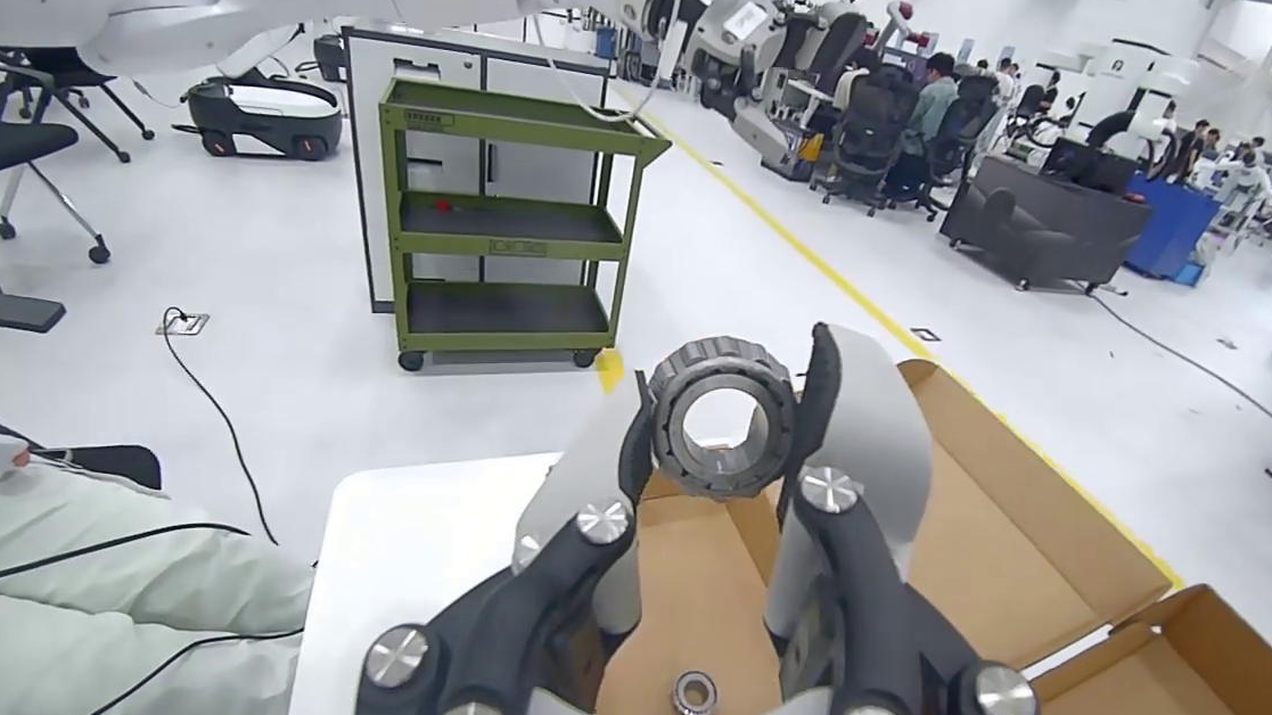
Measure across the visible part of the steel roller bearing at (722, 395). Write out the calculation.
Actual size ≈ 3.7 cm
Edge pixels: (720, 337), (728, 498)
Size in pixels = √((728 − 720)² + (498 − 337)²) = 161 px
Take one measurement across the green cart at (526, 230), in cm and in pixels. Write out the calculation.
Actual size ≈ 69.2 cm
Edge pixels: (523, 97), (530, 350)
Size in pixels = √((530 − 523)² + (350 − 97)²) = 253 px
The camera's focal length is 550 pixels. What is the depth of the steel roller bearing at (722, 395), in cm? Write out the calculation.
Distance from the camera = focal length × actual size ÷ size in pixels = 550 × 3.7 ÷ 161 = 12.6 cm
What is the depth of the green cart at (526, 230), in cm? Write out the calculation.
Distance from the camera = focal length × actual size ÷ size in pixels = 550 × 69.2 ÷ 253 = 150.4 cm
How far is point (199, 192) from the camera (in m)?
2.226
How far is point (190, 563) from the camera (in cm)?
59.5
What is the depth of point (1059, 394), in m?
1.878
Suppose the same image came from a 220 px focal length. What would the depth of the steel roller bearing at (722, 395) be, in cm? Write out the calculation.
Distance from the camera = focal length × actual size ÷ size in pixels = 220 × 3.7 ÷ 161 = 5.1 cm
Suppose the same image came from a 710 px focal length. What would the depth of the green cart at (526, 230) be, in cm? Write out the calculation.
Distance from the camera = focal length × actual size ÷ size in pixels = 710 × 69.2 ÷ 253 = 194.2 cm
